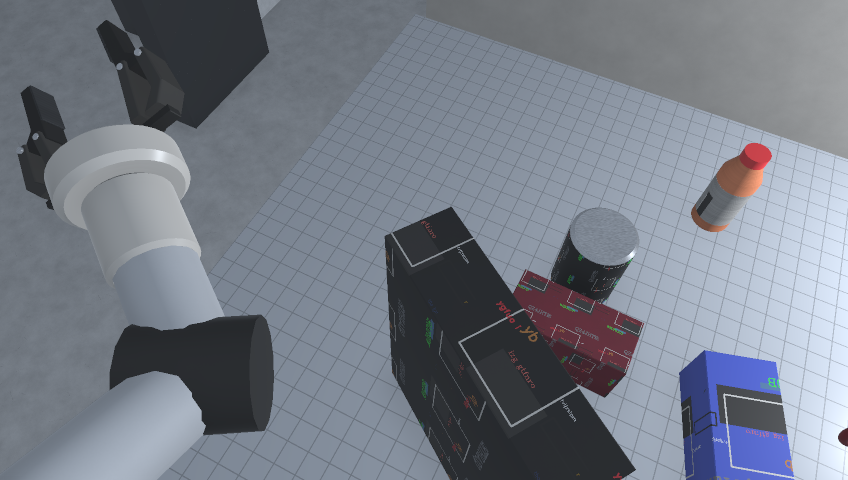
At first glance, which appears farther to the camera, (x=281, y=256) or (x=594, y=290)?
(x=281, y=256)

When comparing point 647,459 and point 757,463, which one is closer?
point 757,463

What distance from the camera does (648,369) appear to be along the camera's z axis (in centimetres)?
66.8

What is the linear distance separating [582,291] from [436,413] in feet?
0.806

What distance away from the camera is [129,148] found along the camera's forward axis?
33.6cm

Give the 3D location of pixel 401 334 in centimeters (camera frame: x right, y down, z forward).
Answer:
(-2.0, 8.2, 51.7)

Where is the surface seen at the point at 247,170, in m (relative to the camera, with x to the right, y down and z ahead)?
(-0.582, -0.229, 1.955)

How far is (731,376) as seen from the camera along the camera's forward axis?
0.595 m

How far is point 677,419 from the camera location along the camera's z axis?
0.639m

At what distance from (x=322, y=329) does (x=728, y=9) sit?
2.312 feet

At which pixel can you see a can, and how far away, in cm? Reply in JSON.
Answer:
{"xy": [596, 253], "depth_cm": 62.0}

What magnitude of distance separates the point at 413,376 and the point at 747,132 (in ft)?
2.123

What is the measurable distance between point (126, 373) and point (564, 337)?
1.412 ft

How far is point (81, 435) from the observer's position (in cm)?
25.6

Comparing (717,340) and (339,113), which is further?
(339,113)

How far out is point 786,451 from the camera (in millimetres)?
556

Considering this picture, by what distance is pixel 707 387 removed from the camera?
58.9 cm

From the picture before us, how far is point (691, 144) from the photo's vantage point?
0.854m
